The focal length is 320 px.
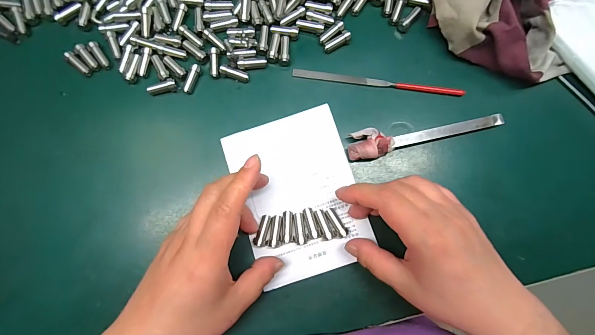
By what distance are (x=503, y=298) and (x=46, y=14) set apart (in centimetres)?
45.1

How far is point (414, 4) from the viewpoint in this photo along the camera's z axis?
304 mm

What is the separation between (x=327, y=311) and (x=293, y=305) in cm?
2.9

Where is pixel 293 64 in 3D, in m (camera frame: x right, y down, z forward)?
(-0.004, -0.097, 0.300)

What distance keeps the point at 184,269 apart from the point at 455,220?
183mm

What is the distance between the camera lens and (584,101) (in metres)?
0.285

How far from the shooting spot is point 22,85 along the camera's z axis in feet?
0.981

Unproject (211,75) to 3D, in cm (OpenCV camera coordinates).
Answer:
(-8.1, -8.5, 29.7)

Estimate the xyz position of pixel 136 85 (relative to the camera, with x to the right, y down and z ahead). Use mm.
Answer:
(-152, -77, 300)

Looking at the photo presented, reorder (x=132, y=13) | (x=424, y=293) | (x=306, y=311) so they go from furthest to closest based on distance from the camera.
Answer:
(x=132, y=13), (x=306, y=311), (x=424, y=293)

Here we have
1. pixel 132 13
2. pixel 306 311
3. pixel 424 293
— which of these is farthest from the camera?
pixel 132 13

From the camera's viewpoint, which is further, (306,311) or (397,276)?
(306,311)

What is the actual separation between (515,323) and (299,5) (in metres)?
0.304

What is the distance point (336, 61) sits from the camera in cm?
30.2

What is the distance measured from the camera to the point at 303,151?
289mm

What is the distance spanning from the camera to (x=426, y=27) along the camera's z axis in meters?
0.304

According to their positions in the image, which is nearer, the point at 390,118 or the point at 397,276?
the point at 397,276

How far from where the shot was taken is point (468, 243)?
0.209 metres

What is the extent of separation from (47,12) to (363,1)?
30.1 centimetres

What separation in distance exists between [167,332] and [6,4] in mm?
339

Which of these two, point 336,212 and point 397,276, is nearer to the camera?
point 397,276

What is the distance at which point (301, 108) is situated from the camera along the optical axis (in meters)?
0.296

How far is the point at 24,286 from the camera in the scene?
28.8cm
